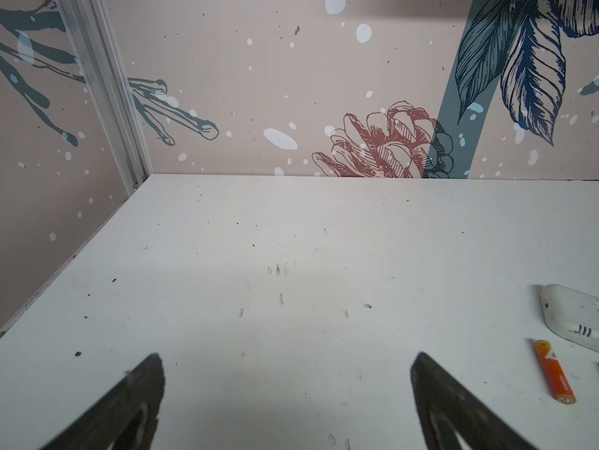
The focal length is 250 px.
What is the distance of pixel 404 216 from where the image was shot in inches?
14.62

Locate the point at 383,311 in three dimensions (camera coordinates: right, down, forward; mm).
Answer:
(79, 77, 246)

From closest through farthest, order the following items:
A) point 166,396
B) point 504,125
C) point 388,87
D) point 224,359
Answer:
point 166,396 < point 224,359 < point 388,87 < point 504,125

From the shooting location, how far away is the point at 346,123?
45.4cm

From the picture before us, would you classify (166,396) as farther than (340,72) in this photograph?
No

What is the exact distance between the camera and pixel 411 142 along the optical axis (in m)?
0.478

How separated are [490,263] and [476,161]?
278mm

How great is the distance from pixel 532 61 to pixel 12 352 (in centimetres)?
73.1

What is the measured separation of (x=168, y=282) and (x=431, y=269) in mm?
287

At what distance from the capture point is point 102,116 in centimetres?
38.7

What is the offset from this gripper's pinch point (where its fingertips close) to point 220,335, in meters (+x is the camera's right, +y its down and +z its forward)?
(-0.063, 0.041, 0.123)

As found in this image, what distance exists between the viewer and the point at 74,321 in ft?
0.715

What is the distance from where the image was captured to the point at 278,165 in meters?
0.487

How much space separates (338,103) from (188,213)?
0.991ft

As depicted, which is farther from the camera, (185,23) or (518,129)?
(518,129)

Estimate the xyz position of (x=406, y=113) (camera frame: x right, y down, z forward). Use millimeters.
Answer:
(186, -184, 452)

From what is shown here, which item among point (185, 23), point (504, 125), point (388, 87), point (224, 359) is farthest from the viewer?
point (504, 125)

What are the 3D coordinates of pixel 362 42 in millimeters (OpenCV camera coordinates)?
(97, -264, 392)

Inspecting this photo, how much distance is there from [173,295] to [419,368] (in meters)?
0.227

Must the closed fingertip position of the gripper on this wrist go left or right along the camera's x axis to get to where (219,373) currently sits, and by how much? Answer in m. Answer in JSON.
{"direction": "left", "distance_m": 0.056}

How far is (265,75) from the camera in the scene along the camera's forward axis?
0.406m

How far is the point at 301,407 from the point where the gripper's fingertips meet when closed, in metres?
0.113

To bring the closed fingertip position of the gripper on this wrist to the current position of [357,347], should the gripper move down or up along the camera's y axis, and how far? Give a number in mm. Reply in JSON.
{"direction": "down", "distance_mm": 47}

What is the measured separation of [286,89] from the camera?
41.9cm

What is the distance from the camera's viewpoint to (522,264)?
30.6 cm

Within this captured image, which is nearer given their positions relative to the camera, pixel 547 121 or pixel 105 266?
pixel 105 266

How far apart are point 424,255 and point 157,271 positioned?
30.6cm
